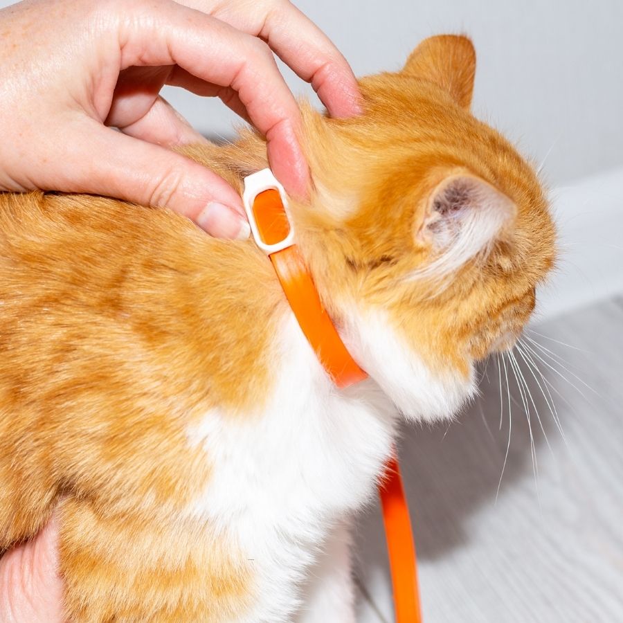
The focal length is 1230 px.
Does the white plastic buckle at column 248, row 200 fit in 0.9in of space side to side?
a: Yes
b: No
a
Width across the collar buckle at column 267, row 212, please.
0.4in.
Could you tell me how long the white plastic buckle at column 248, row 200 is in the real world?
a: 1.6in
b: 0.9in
b
